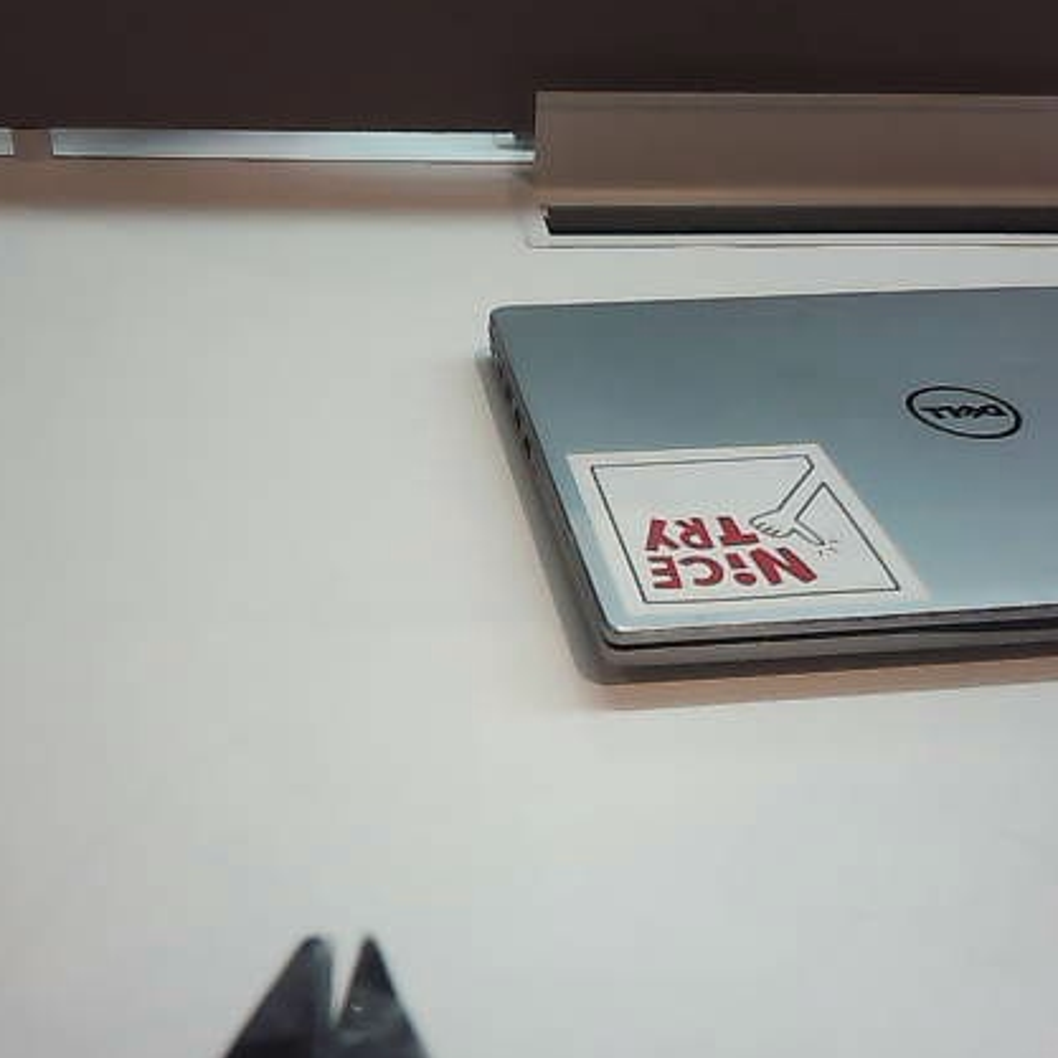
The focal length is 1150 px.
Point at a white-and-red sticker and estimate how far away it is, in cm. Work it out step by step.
Location: (698, 526)
Opposite edges: (597, 532), (876, 521)
Span in pixels = sqrt((876 - 597)^2 + (532 - 521)^2) = 279 px
True span ≈ 9.0 cm
Distance from the camera = focal length * true span / span in pixels = 1150 * 9.0 / 279 = 37.1 cm
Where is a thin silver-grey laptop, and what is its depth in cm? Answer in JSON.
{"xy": [879, 470], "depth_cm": 39.2}
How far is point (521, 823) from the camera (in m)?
0.286
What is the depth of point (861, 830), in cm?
28.6
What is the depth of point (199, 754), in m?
0.304
